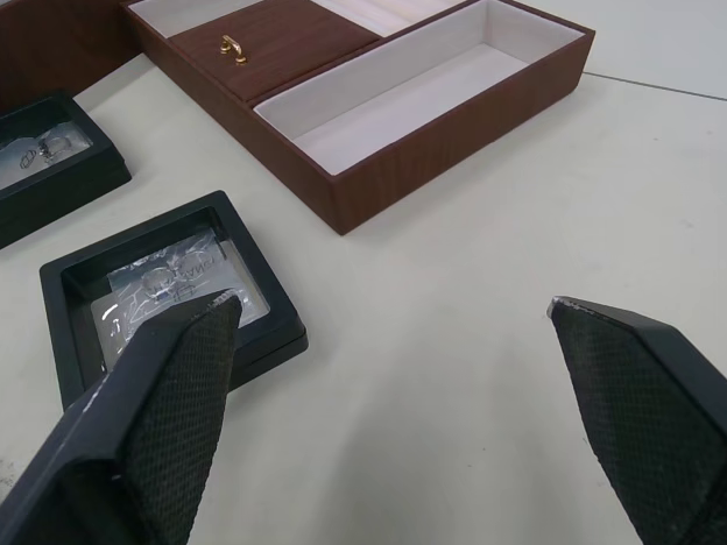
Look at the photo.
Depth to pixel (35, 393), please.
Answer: Approximately 14.0 cm
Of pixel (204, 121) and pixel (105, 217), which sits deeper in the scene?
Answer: Pixel (204, 121)
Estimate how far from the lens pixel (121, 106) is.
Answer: Approximately 24.6 cm
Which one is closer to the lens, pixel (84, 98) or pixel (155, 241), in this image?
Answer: Pixel (155, 241)
